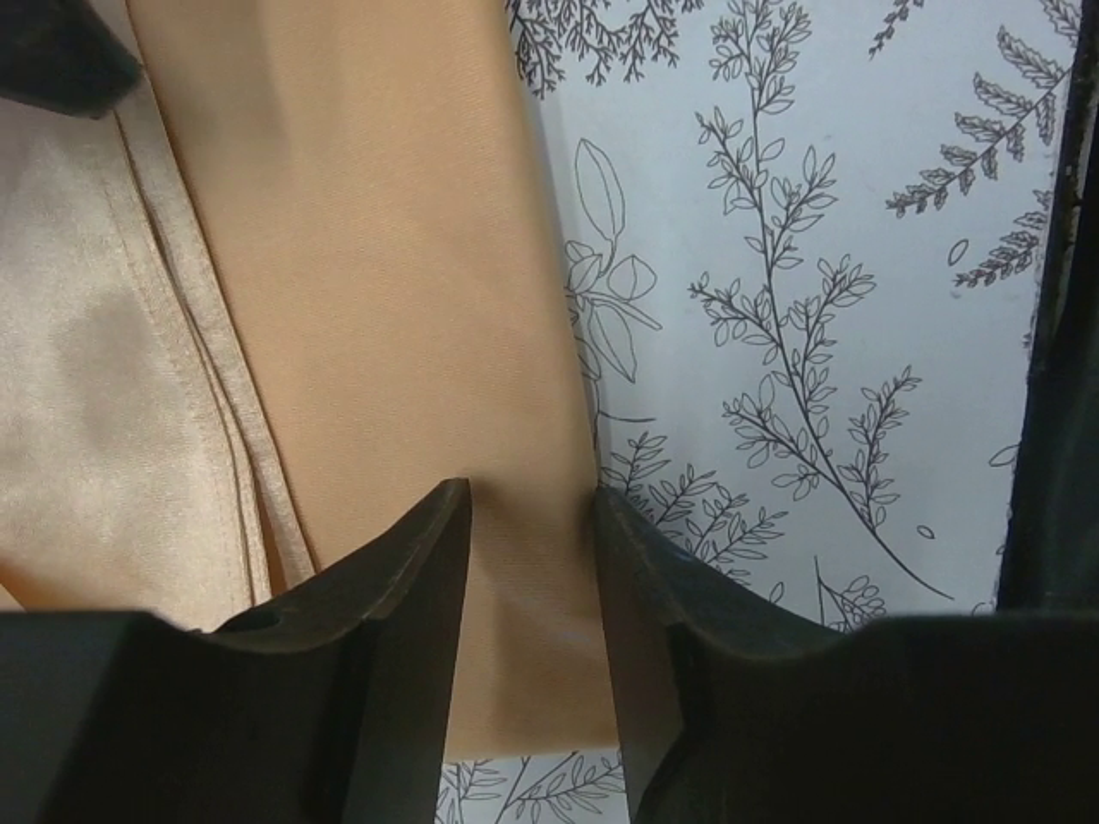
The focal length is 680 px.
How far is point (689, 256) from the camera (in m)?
0.137
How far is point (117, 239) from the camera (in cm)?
14.9
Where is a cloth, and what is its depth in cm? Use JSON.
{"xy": [352, 141], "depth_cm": 13.8}
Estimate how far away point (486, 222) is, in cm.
13.8
